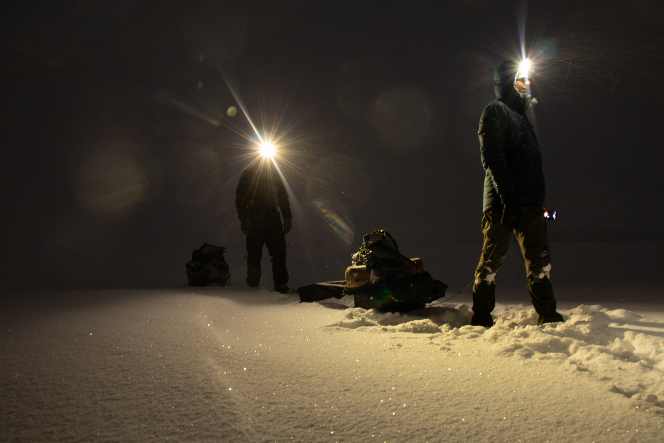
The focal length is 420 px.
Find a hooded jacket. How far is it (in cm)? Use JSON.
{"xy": [509, 147], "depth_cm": 284.2}
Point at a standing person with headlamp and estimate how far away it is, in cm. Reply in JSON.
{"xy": [513, 196], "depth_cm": 270.0}
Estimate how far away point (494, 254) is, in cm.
282.8
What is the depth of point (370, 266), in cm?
329.4
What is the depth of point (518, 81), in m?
3.021
